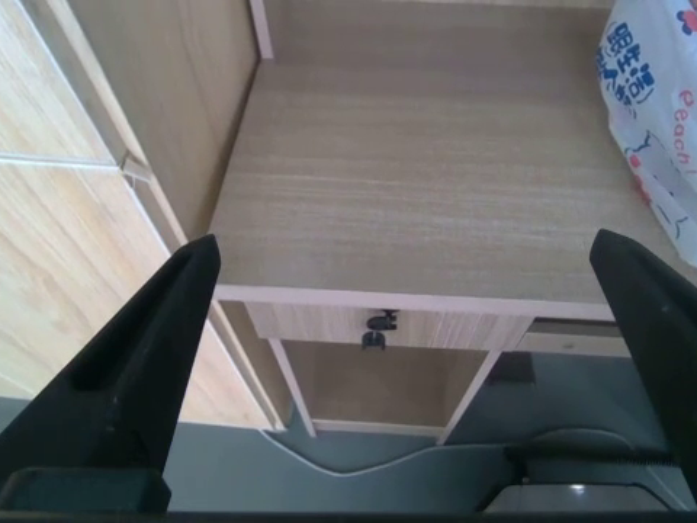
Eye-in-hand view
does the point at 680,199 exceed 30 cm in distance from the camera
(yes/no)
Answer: Yes
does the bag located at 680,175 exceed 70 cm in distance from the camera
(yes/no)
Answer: No
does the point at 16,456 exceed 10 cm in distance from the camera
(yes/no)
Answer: No
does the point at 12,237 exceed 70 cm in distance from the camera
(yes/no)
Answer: No
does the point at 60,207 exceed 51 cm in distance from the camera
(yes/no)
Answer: No
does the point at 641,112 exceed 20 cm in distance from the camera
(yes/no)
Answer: Yes
